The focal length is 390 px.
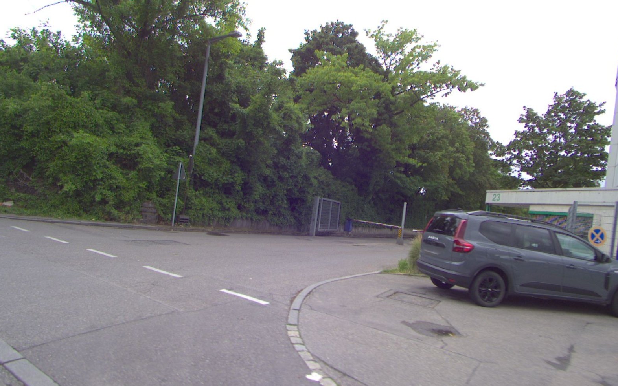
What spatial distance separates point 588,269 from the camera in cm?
711

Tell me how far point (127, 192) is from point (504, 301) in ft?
42.1

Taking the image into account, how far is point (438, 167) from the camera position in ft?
124

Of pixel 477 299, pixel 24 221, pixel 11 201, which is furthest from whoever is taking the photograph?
pixel 11 201

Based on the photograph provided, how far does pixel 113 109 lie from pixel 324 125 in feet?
52.0

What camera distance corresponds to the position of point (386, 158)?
1174 inches

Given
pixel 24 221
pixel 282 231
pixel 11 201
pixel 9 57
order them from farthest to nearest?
pixel 282 231, pixel 9 57, pixel 11 201, pixel 24 221

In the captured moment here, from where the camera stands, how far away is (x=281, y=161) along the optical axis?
21.7 meters

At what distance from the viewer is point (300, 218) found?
23.7m

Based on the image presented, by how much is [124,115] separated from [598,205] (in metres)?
19.6

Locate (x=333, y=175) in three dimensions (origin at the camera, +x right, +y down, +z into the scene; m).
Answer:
(1.87, -1.28, 30.01)

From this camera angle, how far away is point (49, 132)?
13.6 meters

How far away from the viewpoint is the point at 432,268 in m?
7.41

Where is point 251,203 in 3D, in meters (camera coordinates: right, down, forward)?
(-2.92, 0.55, 19.80)

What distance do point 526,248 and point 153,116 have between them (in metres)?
15.8

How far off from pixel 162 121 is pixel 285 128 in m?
5.85

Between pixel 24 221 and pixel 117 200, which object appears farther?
pixel 117 200

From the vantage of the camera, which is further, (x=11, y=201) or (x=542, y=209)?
(x=542, y=209)

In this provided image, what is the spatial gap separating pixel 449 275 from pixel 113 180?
39.9 ft

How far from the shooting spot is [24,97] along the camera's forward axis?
13841 mm

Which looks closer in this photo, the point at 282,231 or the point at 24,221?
the point at 24,221

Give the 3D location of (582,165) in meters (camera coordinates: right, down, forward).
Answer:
(21.85, -2.08, 30.79)

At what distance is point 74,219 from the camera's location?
1323cm
